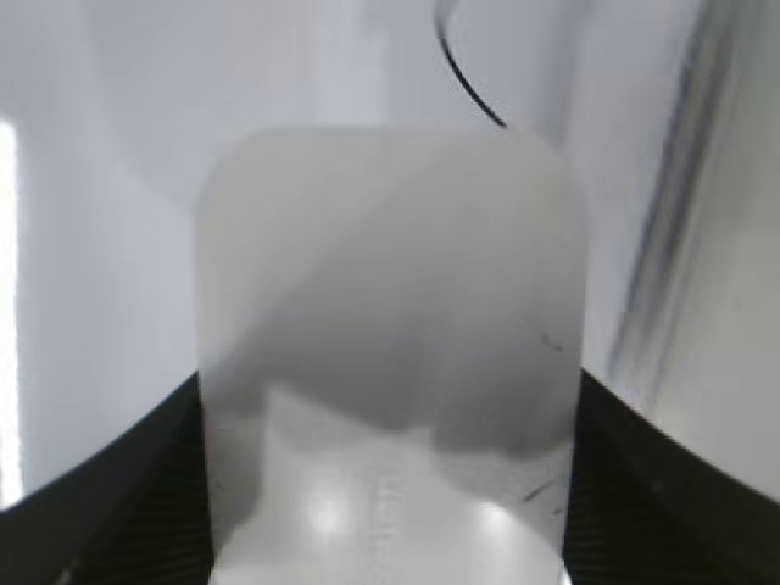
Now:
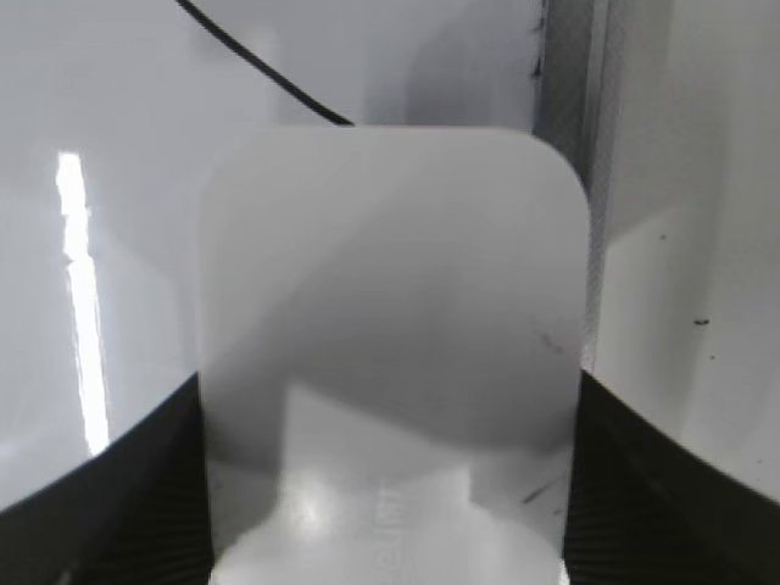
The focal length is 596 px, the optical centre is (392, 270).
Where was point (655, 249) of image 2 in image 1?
[707, 247]
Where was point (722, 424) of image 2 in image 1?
[731, 358]
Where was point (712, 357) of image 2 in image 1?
[731, 316]
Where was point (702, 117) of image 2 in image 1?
[743, 172]
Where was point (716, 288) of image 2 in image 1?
[738, 273]
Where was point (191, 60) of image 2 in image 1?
[456, 110]
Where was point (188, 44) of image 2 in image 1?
[455, 100]
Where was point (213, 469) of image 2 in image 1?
moved
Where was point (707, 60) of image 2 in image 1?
[750, 139]
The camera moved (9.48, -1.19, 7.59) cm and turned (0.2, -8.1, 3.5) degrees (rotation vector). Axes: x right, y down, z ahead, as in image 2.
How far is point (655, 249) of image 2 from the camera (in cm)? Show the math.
Same point in image 1: (707, 247)
Lens distortion: small
Corrected for the turn = (707, 247) rotated by (-0.2, 8.1, -3.5) degrees = (822, 223)
Shift in x = 822 - 655 = 167 px
Pixels from centre = 822 - 392 = 430 px
Depth = (focal length * move right - pixels from centre * move ahead) / shift = (596 * 9.48 - 430 * 7.59) / 167 = (5650.08 - 3263.7) / 167 = 2386.38 / 167 = 14.3 cm
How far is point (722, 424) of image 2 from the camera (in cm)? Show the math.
Same point in image 1: (731, 358)
Lens distortion: small
Corrected for the turn = (731, 358) rotated by (-0.2, 8.1, -3.5) degrees = (859, 343)
Shift in x = 859 - 722 = 137 px
Pixels from centre = 859 - 392 = 467 px
Depth = (focal length * move right - pixels from centre * move ahead) / shift = (596 * 9.48 - 467 * 7.59) / 137 = (5650.08 - 3544.53) / 137 = 2105.55 / 137 = 15.4 cm
